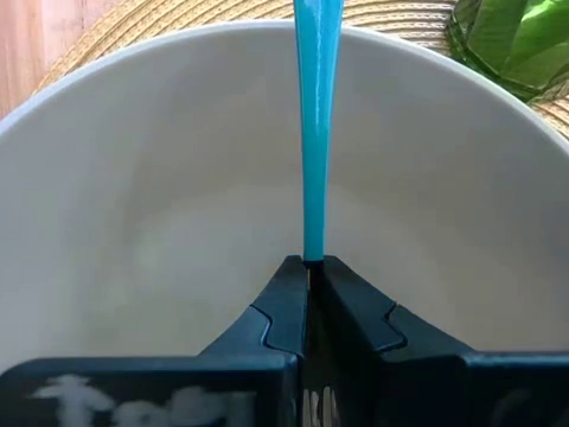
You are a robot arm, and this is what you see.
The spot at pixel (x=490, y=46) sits 14.4 cm from the camera.
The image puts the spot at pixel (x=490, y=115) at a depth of 9.4 cm.
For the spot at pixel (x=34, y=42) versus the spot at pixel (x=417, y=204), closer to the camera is the spot at pixel (x=417, y=204).
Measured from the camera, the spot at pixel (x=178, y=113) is 10.5 cm away.
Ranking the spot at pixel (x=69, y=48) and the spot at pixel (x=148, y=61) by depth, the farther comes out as the spot at pixel (x=69, y=48).
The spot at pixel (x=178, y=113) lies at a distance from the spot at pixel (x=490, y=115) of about 8.0 cm.
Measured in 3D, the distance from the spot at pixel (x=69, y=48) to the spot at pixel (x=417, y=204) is 15.8 cm.
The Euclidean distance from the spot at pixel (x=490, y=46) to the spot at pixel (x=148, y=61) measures 12.4 cm.
